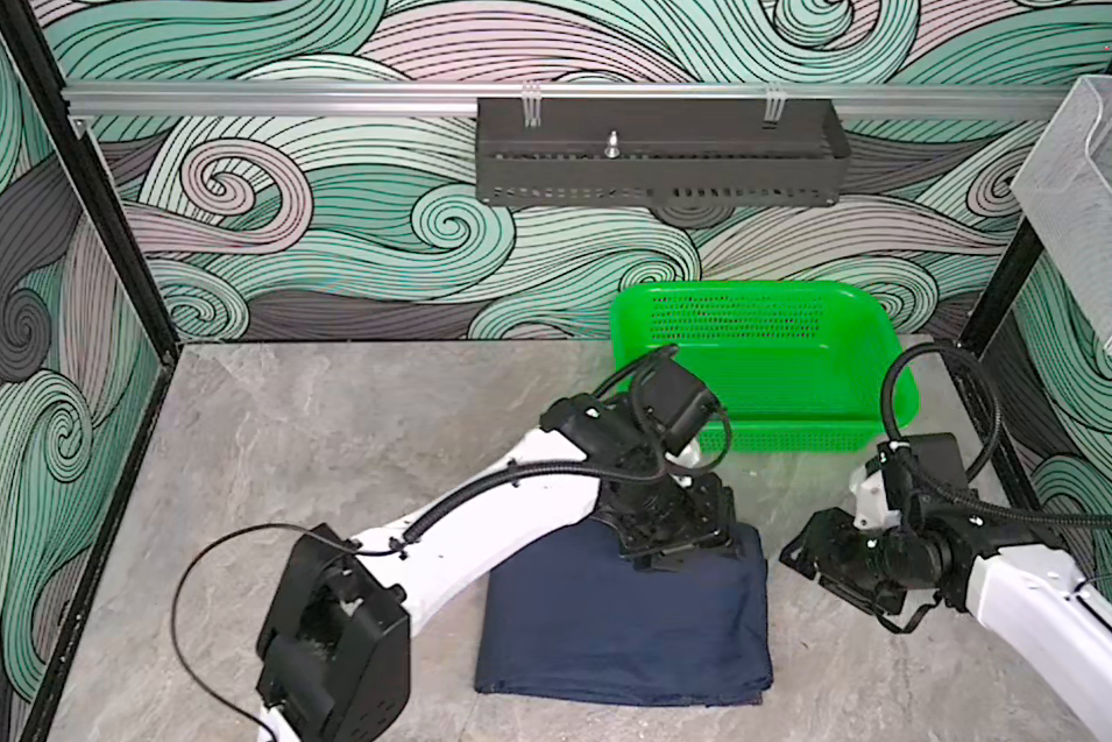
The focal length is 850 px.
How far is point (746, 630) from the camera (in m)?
0.891
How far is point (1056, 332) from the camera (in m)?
1.107
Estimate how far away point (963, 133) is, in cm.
104.5
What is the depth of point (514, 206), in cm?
113.2
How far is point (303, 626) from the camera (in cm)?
54.7
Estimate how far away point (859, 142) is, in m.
1.054
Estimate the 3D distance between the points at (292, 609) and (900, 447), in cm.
49.2
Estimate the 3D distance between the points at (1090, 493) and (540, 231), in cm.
76.6
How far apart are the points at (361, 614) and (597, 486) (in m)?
0.201
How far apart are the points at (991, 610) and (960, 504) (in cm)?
8.8
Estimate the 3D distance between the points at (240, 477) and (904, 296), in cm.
97.3
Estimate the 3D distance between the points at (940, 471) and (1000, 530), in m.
0.080
